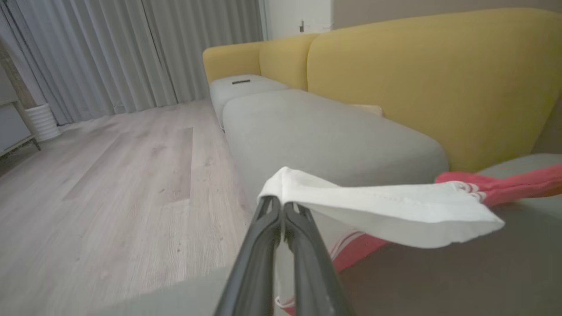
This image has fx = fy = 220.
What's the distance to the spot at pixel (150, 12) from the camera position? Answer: 103.0 in
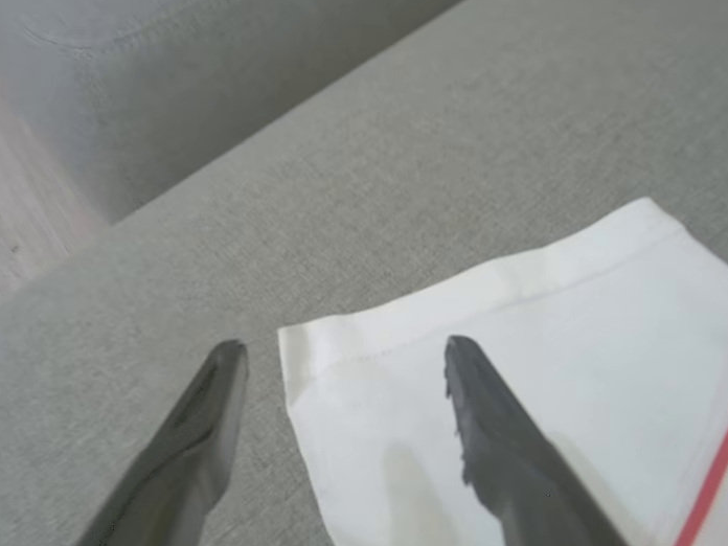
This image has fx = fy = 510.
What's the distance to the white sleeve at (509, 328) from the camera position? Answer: 6.2 in
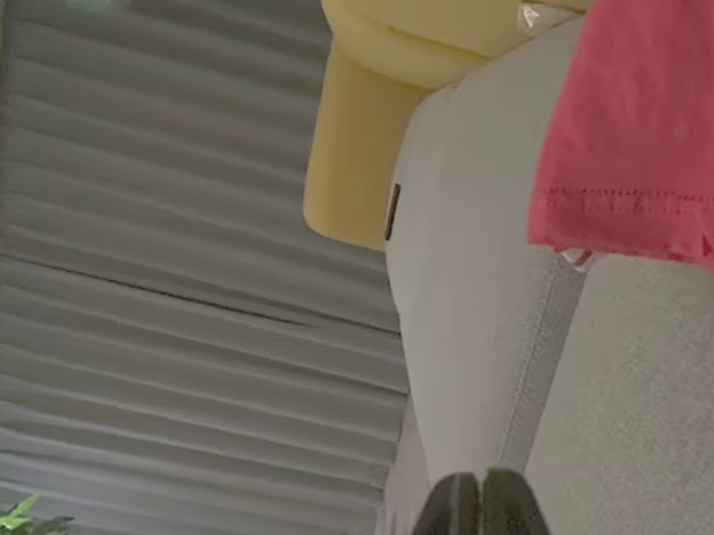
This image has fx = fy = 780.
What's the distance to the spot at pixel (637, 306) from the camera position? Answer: 12.3 in
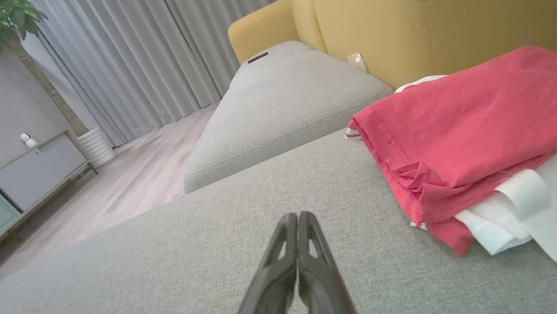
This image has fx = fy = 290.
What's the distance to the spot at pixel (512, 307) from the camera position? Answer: 5.3 in
